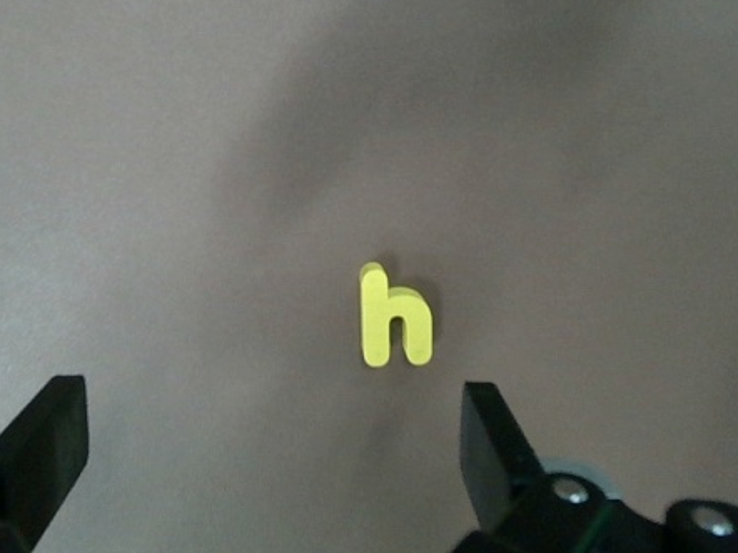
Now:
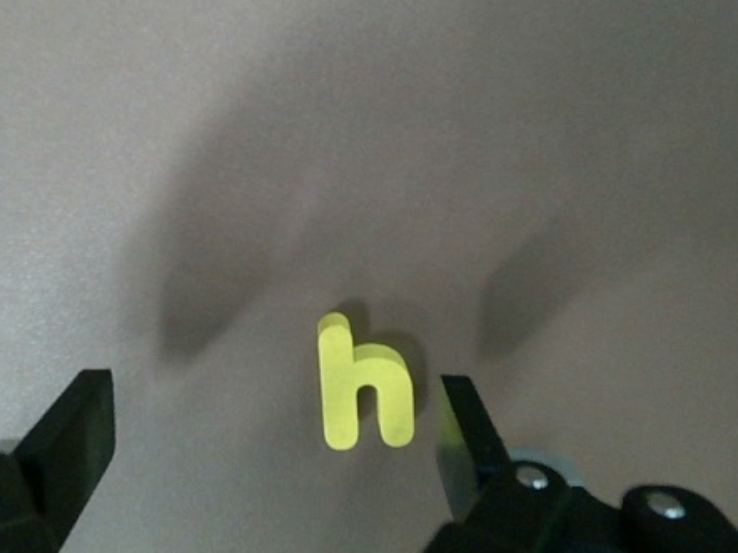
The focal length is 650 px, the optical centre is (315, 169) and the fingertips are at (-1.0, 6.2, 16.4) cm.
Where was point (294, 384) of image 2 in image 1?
[335, 316]
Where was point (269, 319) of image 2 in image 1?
[306, 267]
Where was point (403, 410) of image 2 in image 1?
[424, 336]
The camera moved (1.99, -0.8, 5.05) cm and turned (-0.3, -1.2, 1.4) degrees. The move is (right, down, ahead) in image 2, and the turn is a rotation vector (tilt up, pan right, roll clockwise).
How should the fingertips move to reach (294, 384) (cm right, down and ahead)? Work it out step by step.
In image 1: (335, 316)
Lens distortion: small
Without the rotation = (335, 316) rotated by (0.3, 1.2, -1.4) degrees = (352, 312)
Parallax in y = 312 - 384 = -72 px
Pixels from centre = 312 - 169 = 143 px
Depth = (focal length * move down - pixels from centre * move ahead) / parallax = (650 * (-0.8) - 143 * 5.05) / (-72) = (-520 - 722.15) / (-72) = -1242.15 / (-72) = 17.3 cm
Right of the camera = (x - centre x) * depth / focal length = (294 - 315) * 17.3 / 650 = -0.6 cm
Down from the camera = (y - centre y) * depth / focal length = (384 - 169) * 17.3 / 650 = 5.7 cm
Offset = (right, down, depth) - fingertips = (-0.6, 5.7, 17.3) - (-1.0, 6.2, 16.4) = (0.4, -0.5, 0.9) cm
Would closing now pinch that exact spot? maybe
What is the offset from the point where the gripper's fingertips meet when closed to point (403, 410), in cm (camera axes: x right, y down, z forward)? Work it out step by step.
In image 1: (424, 336)
Lens distortion: small
Without the rotation = (424, 336) rotated by (0.3, 1.2, -1.4) degrees = (442, 330)
Parallax in y = 330 - 410 = -80 px
Pixels from centre = 330 - 169 = 161 px
Depth = (focal length * move down - pixels from centre * move ahead) / parallax = (650 * (-0.8) - 161 * 5.05) / (-80) = (-520 - 813.05) / (-80) = -1333.05 / (-80) = 16.7 cm
Right of the camera = (x - centre x) * depth / focal length = (403 - 315) * 16.7 / 650 = 2.3 cm
Down from the camera = (y - centre y) * depth / focal length = (410 - 169) * 16.7 / 650 = 6.2 cm
Offset = (right, down, depth) - fingertips = (2.3, 6.2, 16.7) - (-1.0, 6.2, 16.4) = (3.3, 0.0, 0.3) cm
Would closing now pinch that exact spot? maybe
